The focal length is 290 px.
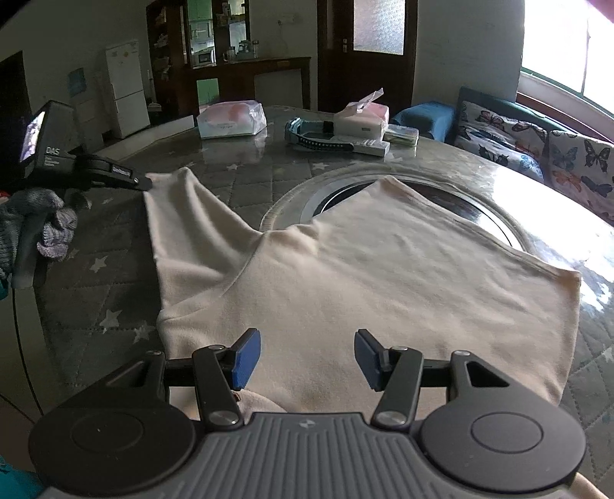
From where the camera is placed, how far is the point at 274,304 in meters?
0.201

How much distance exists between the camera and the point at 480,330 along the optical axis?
18.6 centimetres

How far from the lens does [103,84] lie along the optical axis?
8.298 ft

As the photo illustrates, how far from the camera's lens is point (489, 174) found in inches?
16.15

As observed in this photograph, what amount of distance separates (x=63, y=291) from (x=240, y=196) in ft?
0.796

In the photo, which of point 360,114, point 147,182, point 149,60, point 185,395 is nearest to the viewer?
point 185,395

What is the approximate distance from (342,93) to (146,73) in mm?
3191

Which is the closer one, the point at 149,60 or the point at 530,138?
the point at 530,138

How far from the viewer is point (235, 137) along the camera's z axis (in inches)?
20.36

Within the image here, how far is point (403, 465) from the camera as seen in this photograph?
0.133 feet

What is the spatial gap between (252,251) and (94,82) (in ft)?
14.648

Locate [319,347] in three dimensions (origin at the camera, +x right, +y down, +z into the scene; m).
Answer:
(0.008, 0.053, 0.176)

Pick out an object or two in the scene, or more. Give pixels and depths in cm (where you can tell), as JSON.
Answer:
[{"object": "cream shirt", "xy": [365, 276], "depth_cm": 23.4}, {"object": "tabletop", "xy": [115, 307], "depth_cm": 21.0}, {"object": "round glass inset", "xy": [480, 200]}]

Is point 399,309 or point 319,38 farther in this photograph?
point 319,38

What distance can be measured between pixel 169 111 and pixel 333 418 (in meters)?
4.736

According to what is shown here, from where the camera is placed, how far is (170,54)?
2971 millimetres

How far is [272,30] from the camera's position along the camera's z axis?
1992mm

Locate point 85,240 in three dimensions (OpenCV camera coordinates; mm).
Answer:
(-286, -32, 286)
